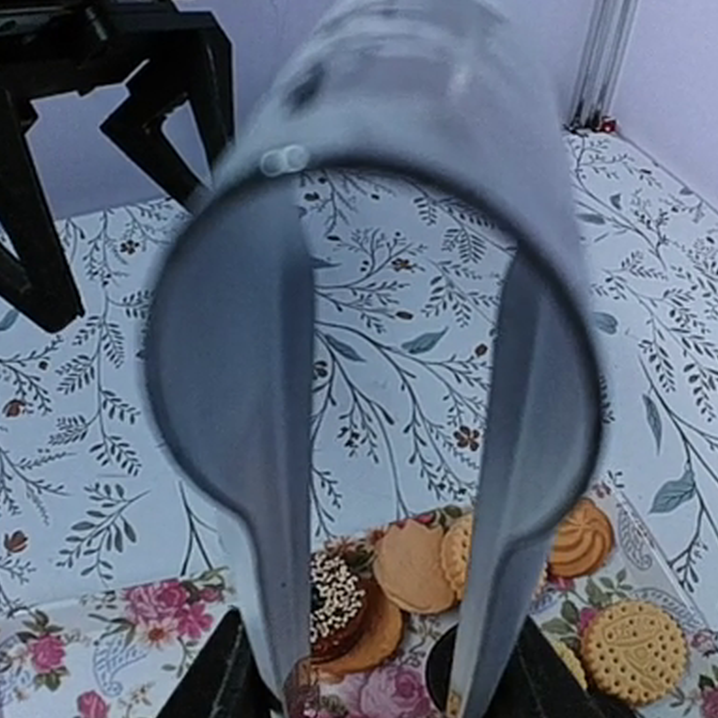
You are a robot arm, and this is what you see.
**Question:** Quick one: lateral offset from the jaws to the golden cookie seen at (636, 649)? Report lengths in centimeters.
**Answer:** 10.8 right

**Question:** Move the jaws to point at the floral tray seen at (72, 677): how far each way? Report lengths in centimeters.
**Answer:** 11.9 left, 13.4 down

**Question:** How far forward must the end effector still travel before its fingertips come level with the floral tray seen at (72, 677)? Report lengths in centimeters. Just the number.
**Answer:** 6.4

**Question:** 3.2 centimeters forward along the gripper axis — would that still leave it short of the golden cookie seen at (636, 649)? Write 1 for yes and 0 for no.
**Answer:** 1

